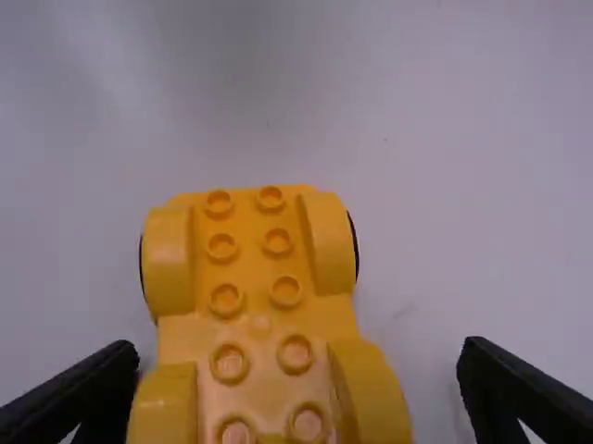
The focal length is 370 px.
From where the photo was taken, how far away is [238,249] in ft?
0.332

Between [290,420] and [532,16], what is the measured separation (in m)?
0.315

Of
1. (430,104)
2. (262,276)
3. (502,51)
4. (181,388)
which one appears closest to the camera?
(181,388)

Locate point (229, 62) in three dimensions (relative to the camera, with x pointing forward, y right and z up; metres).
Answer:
(0.199, -0.038, 0.090)

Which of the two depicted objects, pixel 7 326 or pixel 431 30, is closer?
pixel 7 326

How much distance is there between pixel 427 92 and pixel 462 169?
0.058 m

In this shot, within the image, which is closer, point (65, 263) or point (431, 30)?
point (65, 263)

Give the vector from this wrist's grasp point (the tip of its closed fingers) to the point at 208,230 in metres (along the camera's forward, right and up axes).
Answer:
(0.010, -0.027, 0.034)

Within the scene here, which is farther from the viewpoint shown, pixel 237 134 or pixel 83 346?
pixel 237 134

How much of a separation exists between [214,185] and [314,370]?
0.089 metres

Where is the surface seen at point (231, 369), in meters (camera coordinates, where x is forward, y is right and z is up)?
(0.085, -0.016, -0.034)

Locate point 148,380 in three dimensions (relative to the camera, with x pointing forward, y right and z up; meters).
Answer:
(0.079, -0.032, -0.034)

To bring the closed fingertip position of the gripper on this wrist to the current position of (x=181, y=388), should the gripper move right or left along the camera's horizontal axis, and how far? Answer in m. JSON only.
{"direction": "left", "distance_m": 0.025}

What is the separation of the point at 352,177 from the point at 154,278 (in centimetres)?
9.5

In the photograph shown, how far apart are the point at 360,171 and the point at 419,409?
0.309 feet

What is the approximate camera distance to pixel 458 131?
17.8cm

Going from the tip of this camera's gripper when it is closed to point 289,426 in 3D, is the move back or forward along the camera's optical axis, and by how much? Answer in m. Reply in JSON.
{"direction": "back", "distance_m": 0.018}

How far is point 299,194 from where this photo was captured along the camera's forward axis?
0.357 ft

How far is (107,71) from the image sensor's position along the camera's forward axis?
0.188m

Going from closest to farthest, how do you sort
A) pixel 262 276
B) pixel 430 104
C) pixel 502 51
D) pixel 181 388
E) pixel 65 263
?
1. pixel 181 388
2. pixel 262 276
3. pixel 65 263
4. pixel 430 104
5. pixel 502 51

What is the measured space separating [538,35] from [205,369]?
11.44 inches

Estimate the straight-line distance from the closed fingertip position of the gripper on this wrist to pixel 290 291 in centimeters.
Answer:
1.8

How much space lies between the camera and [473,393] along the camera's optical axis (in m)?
0.087

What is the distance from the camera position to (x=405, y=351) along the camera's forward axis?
0.114 meters

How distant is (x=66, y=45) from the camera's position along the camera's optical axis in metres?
0.199

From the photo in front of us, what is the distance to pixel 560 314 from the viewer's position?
4.91 inches

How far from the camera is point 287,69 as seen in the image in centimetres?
19.9
